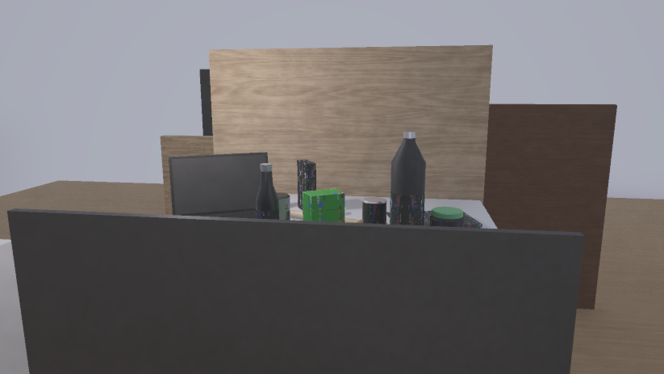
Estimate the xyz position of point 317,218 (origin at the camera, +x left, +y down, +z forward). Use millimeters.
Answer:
(36, 78, 1214)

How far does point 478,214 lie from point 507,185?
3.932 feet

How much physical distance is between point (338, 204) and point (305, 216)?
91 millimetres

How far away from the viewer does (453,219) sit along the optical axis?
121.9cm

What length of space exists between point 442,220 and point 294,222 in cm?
49.3

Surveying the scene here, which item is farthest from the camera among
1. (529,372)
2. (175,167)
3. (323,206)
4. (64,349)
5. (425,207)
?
(425,207)

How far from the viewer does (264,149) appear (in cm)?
193.3

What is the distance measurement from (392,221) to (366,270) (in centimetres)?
41.6

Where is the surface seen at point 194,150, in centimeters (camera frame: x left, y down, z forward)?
(78.1, -20.6, 276.2)

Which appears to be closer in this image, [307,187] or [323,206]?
[323,206]

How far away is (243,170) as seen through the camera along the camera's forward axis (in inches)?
64.23

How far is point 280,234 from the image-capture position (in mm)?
874

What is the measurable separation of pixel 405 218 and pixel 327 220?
19.6 centimetres

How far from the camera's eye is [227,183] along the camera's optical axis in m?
1.615

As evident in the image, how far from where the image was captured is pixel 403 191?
1224 millimetres

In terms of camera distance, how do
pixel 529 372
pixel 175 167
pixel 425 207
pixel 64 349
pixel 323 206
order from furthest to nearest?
pixel 425 207 > pixel 175 167 > pixel 323 206 > pixel 64 349 > pixel 529 372

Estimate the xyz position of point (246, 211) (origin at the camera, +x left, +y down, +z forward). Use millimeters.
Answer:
(288, 81, 1635)

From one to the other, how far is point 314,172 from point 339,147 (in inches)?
11.18

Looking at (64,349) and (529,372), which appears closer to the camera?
(529,372)

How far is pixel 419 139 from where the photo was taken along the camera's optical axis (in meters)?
1.831

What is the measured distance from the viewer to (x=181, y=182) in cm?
156.7

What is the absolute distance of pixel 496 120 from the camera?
267.0 cm
